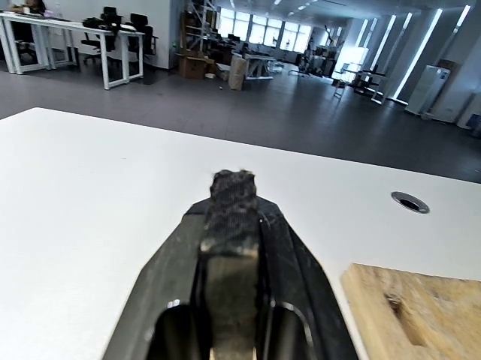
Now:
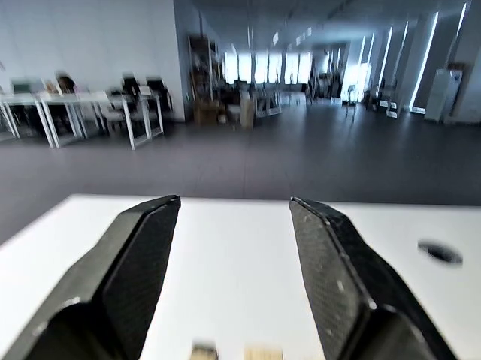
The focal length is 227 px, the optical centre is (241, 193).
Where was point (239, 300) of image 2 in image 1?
hidden
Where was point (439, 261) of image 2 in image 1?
[408, 208]
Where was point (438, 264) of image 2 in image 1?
[407, 210]
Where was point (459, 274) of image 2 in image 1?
[425, 220]
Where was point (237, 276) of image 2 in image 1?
hidden
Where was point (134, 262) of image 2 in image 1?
on the gripper
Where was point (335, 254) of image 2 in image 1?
on the gripper
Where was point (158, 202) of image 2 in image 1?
on the gripper
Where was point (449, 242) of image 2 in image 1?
[418, 197]
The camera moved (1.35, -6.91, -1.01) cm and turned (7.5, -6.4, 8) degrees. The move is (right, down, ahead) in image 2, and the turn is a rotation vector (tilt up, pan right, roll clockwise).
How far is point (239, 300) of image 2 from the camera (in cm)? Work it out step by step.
Match in image 1: hidden, so can't triangulate
Depth by eye ≈ 27.0 cm
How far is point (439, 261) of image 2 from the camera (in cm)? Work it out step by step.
Match in image 1: (408, 208)
Lens distortion: small
With the camera's turn undone = (408, 208) rotated by (-7.5, 6.4, -8) degrees = (456, 213)
Disparity in y = 213 − 261 = -48 px
Pixels from centre = 213 − 193 = 20 px
Depth = (focal length × move down − pixels from centre × move ahead) ÷ disparity = (227 × (-6.91) − 20 × (-1.01)) ÷ (-48) = (-1568.57 − (-20.2)) ÷ (-48) = -1548.37 ÷ (-48) = 32.3 cm
